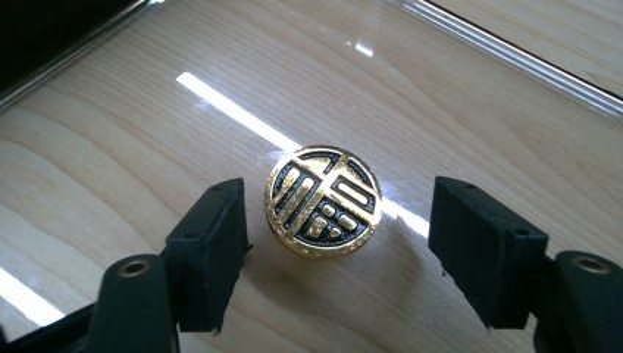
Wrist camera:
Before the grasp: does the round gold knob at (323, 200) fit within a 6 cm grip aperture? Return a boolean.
true
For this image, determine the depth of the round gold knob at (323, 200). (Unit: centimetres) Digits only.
11.2
